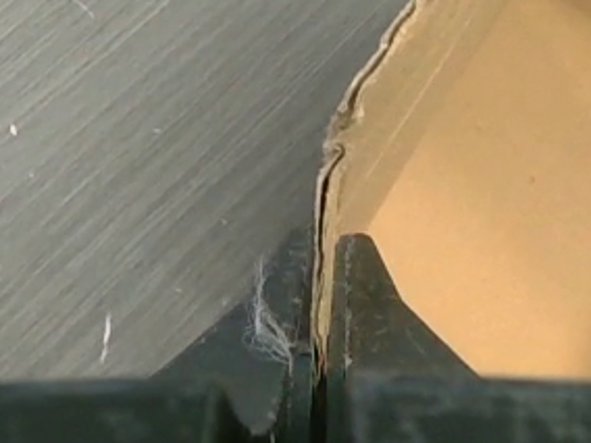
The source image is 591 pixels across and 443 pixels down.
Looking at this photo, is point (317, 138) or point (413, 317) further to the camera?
point (317, 138)

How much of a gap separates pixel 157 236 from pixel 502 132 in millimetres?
186

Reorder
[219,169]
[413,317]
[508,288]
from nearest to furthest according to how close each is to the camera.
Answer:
[413,317]
[508,288]
[219,169]

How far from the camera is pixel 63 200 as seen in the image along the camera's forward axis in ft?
1.42

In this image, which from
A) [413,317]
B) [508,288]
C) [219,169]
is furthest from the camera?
[219,169]

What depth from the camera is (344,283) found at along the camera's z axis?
0.12 metres

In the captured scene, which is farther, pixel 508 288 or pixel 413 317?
pixel 508 288

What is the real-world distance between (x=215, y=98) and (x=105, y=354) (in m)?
0.15

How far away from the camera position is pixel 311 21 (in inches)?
18.68

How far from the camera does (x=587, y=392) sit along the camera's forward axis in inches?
1.39

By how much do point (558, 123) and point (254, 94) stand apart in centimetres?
16.6

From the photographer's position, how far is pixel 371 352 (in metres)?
0.09

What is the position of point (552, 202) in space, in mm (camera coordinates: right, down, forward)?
(130, -10, 410)

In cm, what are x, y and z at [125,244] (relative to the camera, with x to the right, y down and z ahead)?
(-8.8, 1.1, 42.9)

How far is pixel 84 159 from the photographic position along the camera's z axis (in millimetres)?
440

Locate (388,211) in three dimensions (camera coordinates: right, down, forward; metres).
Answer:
(0.045, -0.006, 0.394)

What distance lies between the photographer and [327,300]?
109mm

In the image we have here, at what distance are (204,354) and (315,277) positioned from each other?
0.096 feet

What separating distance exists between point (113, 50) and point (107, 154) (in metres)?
0.06

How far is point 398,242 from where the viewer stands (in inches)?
15.54

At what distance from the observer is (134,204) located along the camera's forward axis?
436 millimetres

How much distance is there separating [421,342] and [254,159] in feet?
1.18

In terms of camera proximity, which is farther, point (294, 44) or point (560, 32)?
point (294, 44)
